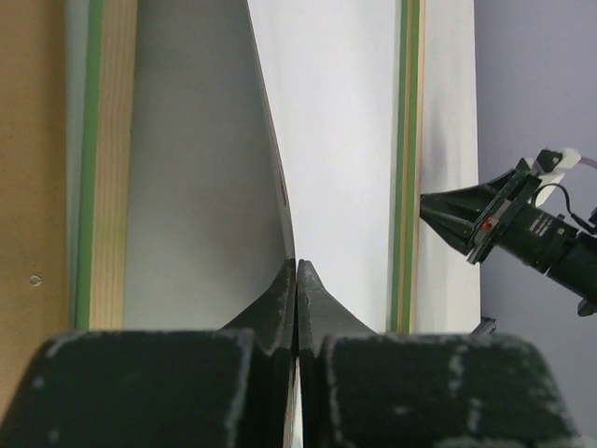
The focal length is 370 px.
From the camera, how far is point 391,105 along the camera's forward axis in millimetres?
384

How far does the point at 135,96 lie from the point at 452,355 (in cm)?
19.7

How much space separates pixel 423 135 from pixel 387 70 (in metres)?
0.096

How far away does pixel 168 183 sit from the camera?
196mm

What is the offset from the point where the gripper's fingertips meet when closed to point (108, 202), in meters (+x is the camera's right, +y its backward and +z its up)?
(-0.088, -0.020, 0.029)

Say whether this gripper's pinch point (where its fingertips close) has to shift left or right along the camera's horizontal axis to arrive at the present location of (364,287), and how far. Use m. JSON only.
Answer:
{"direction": "right", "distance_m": 0.062}

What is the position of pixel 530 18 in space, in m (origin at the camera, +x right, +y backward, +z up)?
(0.388, -0.612, 0.354)

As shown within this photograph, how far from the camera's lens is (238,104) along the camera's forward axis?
226mm

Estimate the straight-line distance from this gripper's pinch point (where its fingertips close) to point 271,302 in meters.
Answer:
0.050

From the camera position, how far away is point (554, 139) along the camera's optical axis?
24.12 inches

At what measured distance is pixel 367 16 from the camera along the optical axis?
34.6 centimetres

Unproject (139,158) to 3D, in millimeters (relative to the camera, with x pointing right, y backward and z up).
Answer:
(-83, -186, 35)

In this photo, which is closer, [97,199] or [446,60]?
[97,199]

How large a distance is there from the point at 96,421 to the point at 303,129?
0.265 meters

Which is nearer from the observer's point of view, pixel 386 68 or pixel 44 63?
pixel 44 63

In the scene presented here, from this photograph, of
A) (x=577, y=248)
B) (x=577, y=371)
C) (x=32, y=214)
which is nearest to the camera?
(x=32, y=214)

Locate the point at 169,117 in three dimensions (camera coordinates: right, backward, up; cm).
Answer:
(-7.2, -19.6, 5.9)

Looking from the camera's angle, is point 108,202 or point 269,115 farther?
point 269,115

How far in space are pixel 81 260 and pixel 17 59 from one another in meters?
0.089

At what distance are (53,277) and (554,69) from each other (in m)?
0.746

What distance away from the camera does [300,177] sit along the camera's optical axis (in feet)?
0.905

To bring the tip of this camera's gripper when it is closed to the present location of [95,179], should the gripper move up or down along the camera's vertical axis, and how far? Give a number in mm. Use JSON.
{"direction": "up", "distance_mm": 39}

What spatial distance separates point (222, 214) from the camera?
0.715ft

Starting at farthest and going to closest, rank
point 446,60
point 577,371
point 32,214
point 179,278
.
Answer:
point 577,371, point 446,60, point 179,278, point 32,214

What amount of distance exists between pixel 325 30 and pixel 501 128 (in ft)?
1.650

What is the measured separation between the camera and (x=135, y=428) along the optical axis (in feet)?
0.097

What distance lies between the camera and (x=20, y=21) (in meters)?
0.153
